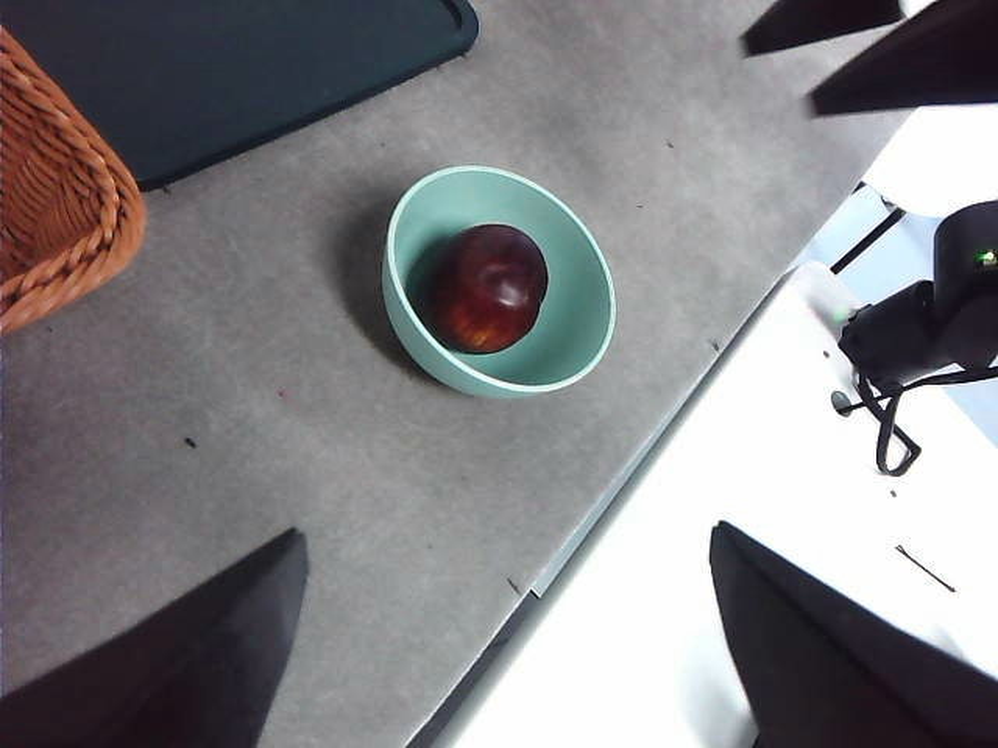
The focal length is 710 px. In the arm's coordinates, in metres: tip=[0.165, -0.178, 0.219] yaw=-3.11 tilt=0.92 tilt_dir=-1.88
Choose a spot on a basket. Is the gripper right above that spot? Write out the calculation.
Basket: pixel (70, 201)
Spot straight below the gripper: (313, 665)
Offset right in the picture ≈ -0.116 m
Offset up in the picture ≈ 0.147 m
Picture right, in the arm's axes = (cos(yaw), sin(yaw)) = (cos(-3.11), sin(-3.11)) = (-1.000, -0.032)
Picture up, in the arm's axes = (-sin(yaw), cos(yaw)) = (0.032, -1.000)
Move = offset right × picture right + offset up × picture up = -0.116 × (-1.000, -0.032) + 0.147 × (0.032, -1.000) = (0.121, -0.143) m
Goal = tip + move = (0.165, -0.178) + (0.121, -0.143) = (0.286, -0.321) m
Distance to move = √(0.121² + (-0.143)²) = 0.187 m
Lined up (within 0.02 m)? 0.187 ≥ 0.02, so no
